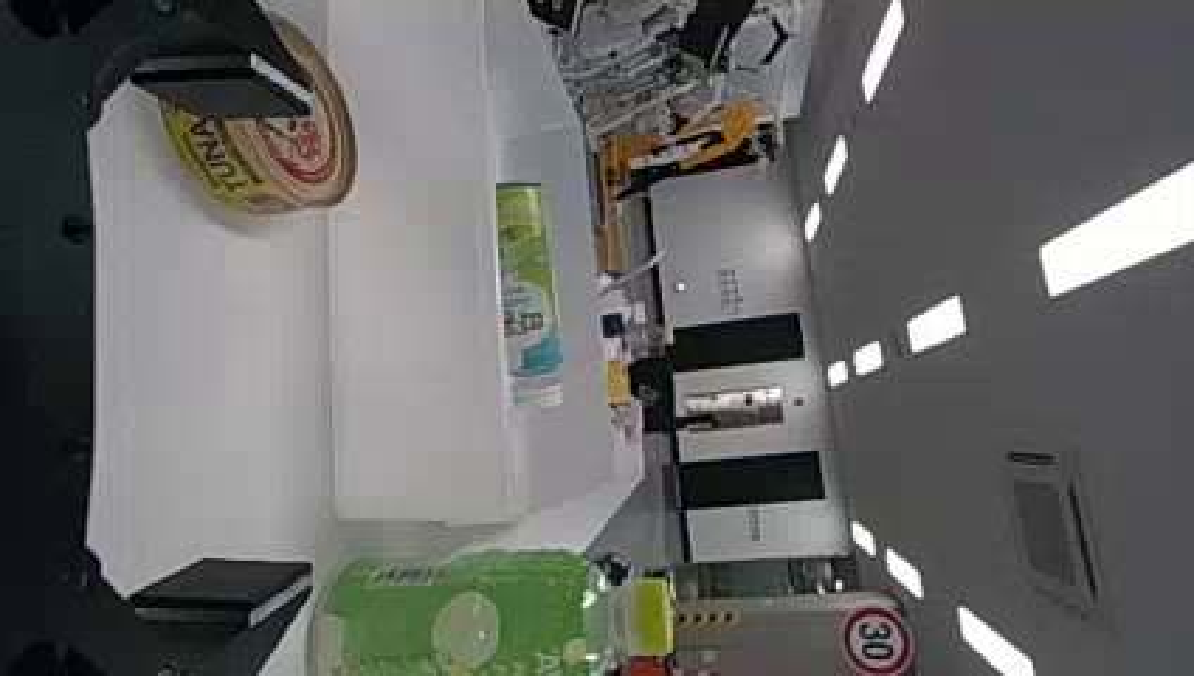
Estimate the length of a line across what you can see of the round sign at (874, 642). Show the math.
Real size ≈ 44.6 cm
Edges: (843, 642), (913, 642)
Size in the image = 913 - 843 = 70 px
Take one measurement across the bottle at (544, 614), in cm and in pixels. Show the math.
Real size ≈ 15.6 cm
Edges: (313, 614), (671, 614)
Size in the image = 671 - 313 = 358 px
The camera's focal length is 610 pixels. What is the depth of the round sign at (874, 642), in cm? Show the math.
Distance from the camera = focal length × real size / size in the image = 610 × 44.6 / 70 = 388.7 cm
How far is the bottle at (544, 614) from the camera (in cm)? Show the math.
Distance from the camera = focal length × real size / size in the image = 610 × 15.6 / 358 = 26.6 cm
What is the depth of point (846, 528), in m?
8.90
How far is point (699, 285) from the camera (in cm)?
945.2
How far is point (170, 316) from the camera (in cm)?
21.4
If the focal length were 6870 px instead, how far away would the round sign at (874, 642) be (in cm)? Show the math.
Distance from the camera = focal length × real size / size in the image = 6870 × 44.6 / 70 = 4377.2 cm
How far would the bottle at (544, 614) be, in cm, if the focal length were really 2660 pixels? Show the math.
Distance from the camera = focal length × real size / size in the image = 2660 × 15.6 / 358 = 115.9 cm
